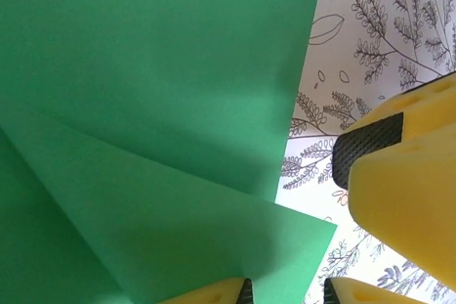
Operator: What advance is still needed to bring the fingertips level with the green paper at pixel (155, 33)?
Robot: 2.1 cm more.
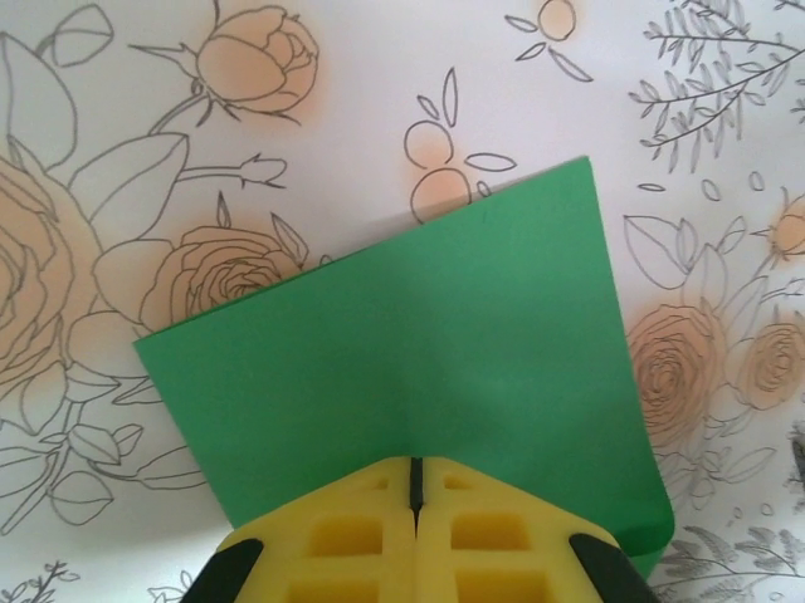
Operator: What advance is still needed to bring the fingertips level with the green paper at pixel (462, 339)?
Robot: 1.8 cm more.
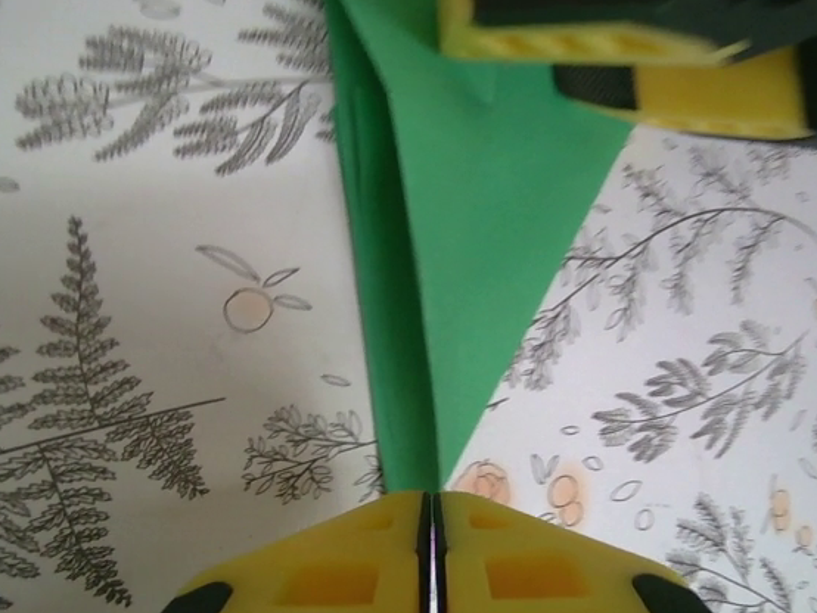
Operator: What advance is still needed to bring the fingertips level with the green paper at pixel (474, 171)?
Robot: 6.1 cm more.
